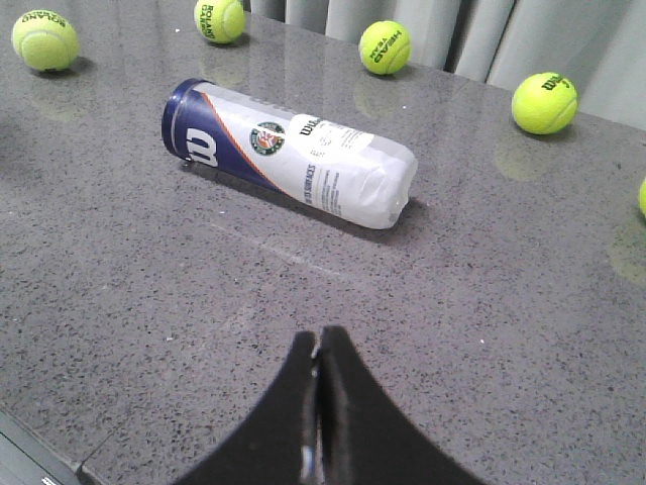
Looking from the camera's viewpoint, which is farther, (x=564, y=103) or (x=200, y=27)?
(x=200, y=27)

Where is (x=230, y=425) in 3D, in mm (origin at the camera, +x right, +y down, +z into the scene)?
(-51, 111, 285)

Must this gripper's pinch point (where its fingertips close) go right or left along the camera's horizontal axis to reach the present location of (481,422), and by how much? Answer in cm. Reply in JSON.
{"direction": "right", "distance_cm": 9.4}

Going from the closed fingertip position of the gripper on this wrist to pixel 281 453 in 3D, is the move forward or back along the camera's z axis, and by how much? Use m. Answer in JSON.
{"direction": "back", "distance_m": 0.049}

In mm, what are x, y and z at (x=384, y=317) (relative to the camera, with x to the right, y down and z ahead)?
(46, 62, 353)

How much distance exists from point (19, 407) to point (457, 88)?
0.586 m

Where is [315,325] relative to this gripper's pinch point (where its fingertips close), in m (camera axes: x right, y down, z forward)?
(-0.006, 0.033, 0.226)

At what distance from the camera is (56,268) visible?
0.363 meters

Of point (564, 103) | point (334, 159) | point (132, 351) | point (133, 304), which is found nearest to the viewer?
point (132, 351)

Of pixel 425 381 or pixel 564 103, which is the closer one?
pixel 425 381

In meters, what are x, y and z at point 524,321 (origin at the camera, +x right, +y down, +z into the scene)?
(0.148, 0.066, 0.361)

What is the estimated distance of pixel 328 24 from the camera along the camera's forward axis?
77.1 cm

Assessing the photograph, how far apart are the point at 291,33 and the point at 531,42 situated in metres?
0.338

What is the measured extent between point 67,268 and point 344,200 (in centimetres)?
21.2

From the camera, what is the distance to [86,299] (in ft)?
1.129

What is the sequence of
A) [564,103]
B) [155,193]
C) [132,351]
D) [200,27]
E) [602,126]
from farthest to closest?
1. [200,27]
2. [602,126]
3. [564,103]
4. [155,193]
5. [132,351]

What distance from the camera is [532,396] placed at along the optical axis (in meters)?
0.315

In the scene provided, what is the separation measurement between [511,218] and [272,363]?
263mm

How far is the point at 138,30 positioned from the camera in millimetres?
709

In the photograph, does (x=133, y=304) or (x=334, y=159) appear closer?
(x=133, y=304)

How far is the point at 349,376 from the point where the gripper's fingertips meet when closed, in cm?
2.8

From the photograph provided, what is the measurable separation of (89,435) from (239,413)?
81 mm

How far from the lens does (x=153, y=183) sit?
1.468 feet

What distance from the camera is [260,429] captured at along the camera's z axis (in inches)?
2.91

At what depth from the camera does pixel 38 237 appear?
15.15 inches

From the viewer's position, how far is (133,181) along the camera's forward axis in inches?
17.62

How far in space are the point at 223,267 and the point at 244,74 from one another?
0.346 metres
